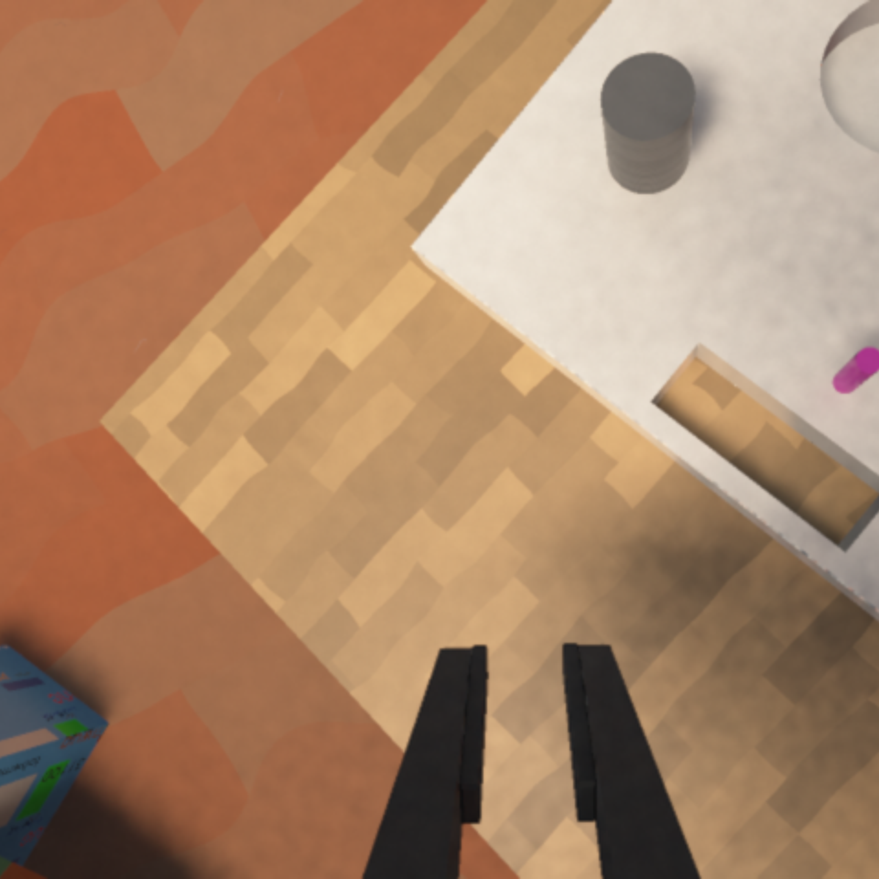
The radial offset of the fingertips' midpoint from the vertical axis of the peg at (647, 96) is 11.7 centimetres.
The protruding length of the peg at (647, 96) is 2.8 centimetres.
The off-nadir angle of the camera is 16 deg.
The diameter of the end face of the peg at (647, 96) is 2.1 centimetres.
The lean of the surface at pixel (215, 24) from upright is 90 deg.
